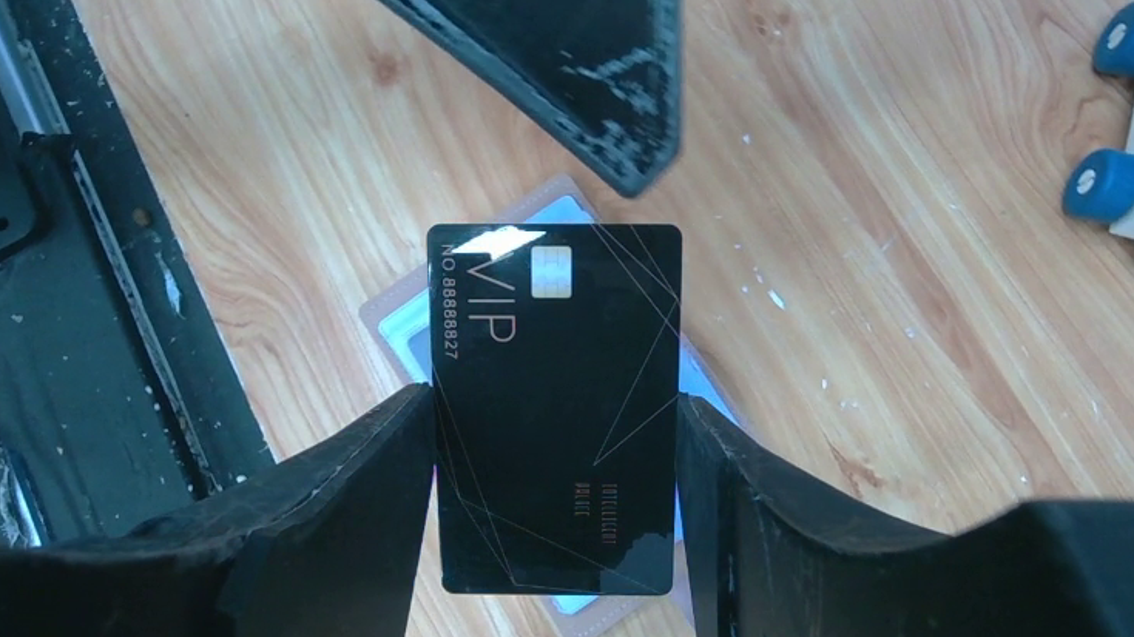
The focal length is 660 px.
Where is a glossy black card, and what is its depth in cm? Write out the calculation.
Pixel: (553, 295)
Edges: (554, 225), (554, 593)
Size in pixels = 593 - 225 = 368 px
Actual size ~ 8.2 cm
Distance from the camera = focal length * actual size / size in pixels = 660 * 8.2 / 368 = 14.7 cm
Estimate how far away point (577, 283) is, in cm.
13.7
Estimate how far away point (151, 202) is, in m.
0.29
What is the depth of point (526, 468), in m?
0.14
